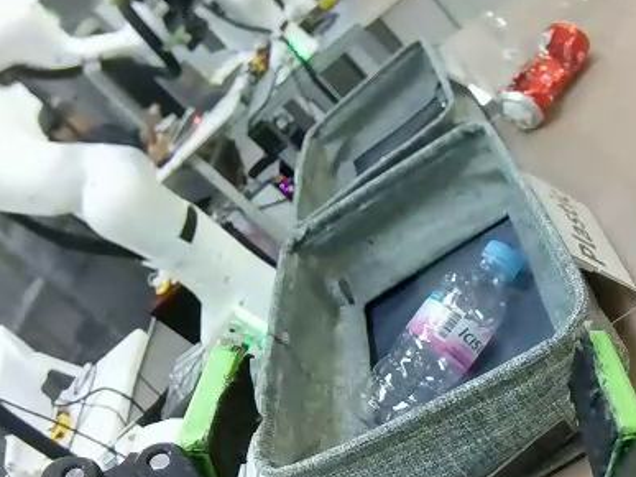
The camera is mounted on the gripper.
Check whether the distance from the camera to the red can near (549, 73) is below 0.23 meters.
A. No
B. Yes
A. No
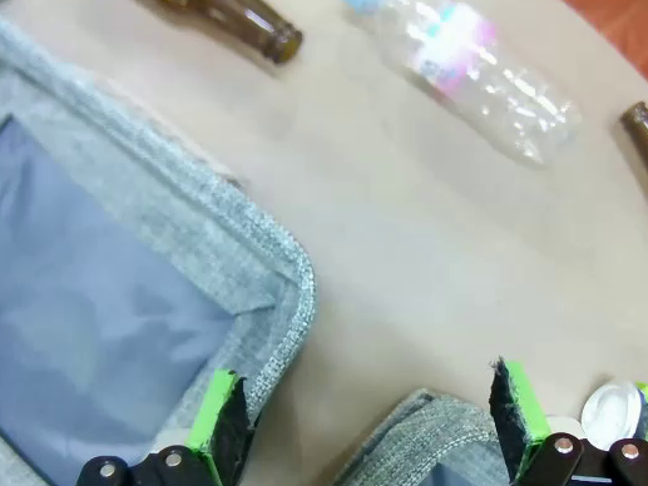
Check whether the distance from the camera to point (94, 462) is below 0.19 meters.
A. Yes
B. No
A. Yes
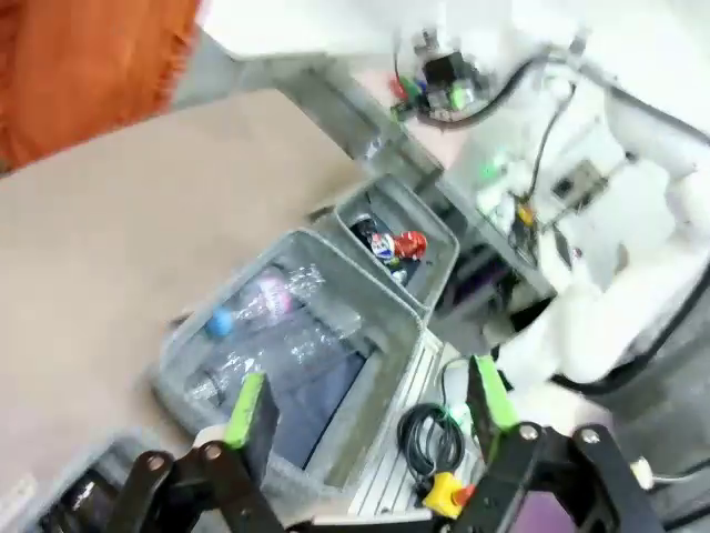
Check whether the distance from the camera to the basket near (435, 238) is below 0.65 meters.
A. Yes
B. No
B. No
